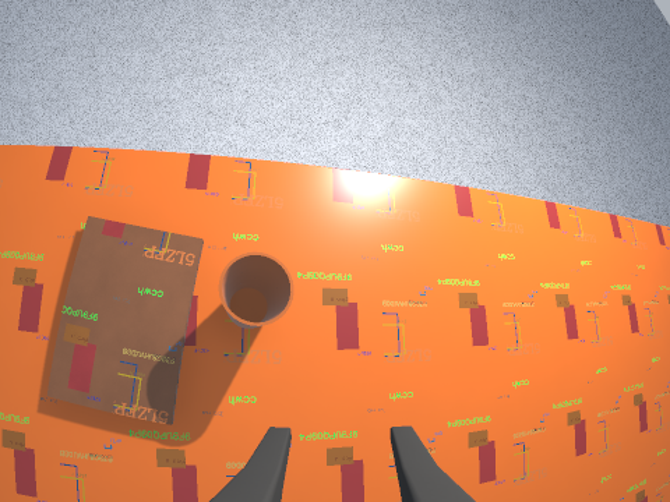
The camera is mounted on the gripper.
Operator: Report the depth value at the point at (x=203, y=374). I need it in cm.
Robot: 41.9 cm
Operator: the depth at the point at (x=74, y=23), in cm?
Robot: 121.1 cm
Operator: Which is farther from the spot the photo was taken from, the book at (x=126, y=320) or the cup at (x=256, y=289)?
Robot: The cup
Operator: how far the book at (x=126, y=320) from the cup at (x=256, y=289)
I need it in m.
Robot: 0.146 m
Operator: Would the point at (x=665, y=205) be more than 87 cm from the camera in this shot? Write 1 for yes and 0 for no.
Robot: 1
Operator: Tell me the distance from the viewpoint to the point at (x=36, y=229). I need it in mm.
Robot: 409 mm
